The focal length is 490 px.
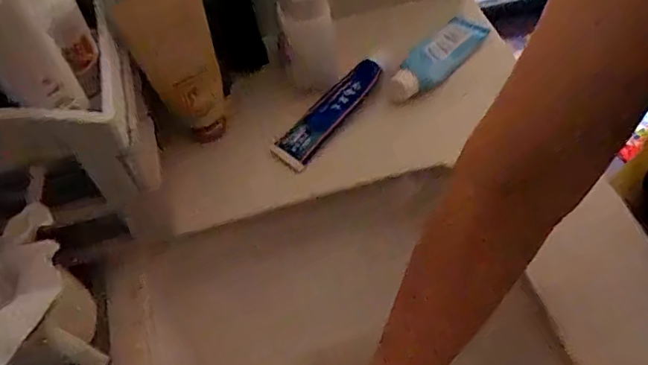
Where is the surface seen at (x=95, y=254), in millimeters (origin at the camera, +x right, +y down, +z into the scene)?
(-188, 59, 405)

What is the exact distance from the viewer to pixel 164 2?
398 millimetres

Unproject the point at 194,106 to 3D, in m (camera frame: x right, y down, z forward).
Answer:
(-0.127, -0.075, 0.481)

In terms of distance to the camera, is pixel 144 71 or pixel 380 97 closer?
pixel 144 71

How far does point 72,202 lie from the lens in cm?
38.4

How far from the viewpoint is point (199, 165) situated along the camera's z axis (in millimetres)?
510

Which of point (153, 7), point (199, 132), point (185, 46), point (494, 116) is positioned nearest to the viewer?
point (494, 116)

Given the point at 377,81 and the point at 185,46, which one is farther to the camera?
the point at 377,81

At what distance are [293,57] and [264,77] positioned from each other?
4.5cm

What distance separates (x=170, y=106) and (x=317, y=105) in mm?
152

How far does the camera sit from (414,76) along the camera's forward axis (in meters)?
0.533

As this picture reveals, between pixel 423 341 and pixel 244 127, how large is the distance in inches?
11.27

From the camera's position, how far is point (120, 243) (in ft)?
1.379

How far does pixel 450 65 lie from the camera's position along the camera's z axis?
1.829 feet

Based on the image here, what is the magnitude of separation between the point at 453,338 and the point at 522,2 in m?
1.620

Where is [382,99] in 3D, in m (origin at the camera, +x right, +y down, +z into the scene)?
(0.062, -0.089, 0.526)

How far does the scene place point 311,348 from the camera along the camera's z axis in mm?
524

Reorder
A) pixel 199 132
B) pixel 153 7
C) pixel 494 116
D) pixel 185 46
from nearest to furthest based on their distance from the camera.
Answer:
pixel 494 116, pixel 153 7, pixel 185 46, pixel 199 132

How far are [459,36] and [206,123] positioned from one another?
1.006 ft

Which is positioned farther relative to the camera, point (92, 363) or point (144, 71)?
point (144, 71)

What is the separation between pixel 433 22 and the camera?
0.655 metres

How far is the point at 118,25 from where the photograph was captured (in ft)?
1.275

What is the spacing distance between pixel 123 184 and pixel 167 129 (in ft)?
0.282
